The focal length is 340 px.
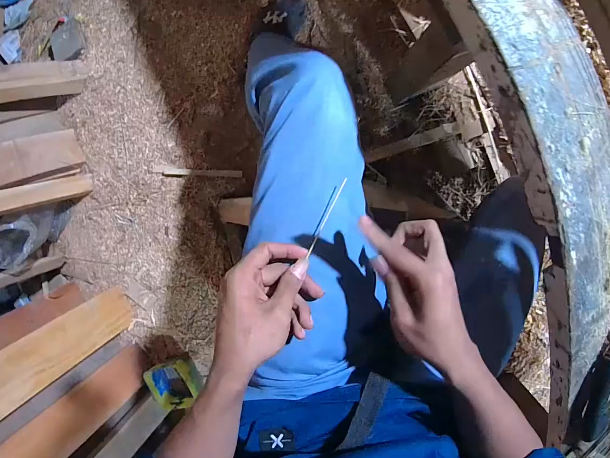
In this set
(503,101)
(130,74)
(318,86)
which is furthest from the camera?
(130,74)

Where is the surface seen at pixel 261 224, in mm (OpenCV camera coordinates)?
(-47, -5, 357)

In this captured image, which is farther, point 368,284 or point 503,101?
point 368,284

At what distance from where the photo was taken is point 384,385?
12.92 inches

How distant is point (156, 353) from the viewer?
34.32 inches

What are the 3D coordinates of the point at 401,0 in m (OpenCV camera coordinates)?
(0.219, -0.497, 0.585)

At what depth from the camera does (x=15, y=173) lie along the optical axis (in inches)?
23.97

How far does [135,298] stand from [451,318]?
83.2cm

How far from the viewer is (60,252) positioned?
85.1cm

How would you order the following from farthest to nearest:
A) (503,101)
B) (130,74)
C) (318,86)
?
(130,74), (318,86), (503,101)

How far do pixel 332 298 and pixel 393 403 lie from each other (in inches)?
5.40

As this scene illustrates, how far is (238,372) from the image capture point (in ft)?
0.903

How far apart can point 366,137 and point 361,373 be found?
55.4 cm

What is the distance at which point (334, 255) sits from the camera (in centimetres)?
35.0

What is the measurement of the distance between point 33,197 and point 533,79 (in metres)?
0.945

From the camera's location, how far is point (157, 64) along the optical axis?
2.555 ft

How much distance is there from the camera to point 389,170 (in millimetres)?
741

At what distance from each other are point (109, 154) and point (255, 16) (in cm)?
55.0

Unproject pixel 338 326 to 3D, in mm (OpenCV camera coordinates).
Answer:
(36, 104, 346)

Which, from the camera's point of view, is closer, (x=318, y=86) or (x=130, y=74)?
(x=318, y=86)

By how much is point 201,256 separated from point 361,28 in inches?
27.88

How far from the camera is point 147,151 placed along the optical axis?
2.596ft
